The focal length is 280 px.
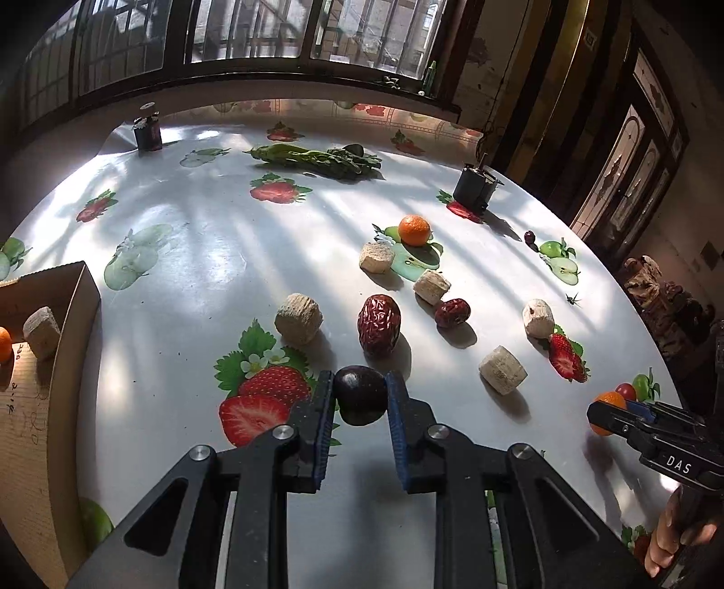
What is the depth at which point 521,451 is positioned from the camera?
0.07 m

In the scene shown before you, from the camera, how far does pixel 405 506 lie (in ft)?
0.39

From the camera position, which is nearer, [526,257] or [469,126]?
[526,257]

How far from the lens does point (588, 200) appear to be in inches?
71.39

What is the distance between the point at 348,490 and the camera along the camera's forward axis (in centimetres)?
12.1

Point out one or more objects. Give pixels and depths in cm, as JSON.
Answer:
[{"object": "dark plum", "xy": [361, 394], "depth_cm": 11.1}, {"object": "fruit-strewn counter", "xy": [204, 254], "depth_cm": 20.8}]

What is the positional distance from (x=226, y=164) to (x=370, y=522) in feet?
1.44

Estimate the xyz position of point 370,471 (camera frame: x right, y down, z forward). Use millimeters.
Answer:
(5, 89, 130)

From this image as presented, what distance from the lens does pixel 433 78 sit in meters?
0.96

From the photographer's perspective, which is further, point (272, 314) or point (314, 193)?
point (314, 193)

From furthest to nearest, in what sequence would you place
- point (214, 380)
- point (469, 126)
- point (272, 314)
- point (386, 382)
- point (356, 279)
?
1. point (469, 126)
2. point (356, 279)
3. point (272, 314)
4. point (214, 380)
5. point (386, 382)

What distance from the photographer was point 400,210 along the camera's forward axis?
32.6 centimetres

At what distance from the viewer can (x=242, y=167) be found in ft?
1.09

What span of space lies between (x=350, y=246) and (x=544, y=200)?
56.85 inches

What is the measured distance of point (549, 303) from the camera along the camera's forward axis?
0.27 metres

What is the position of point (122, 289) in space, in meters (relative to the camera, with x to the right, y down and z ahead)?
(-0.194, -0.013, 0.164)

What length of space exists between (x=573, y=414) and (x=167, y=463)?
0.30 metres

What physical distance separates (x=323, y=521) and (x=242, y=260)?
0.20 m
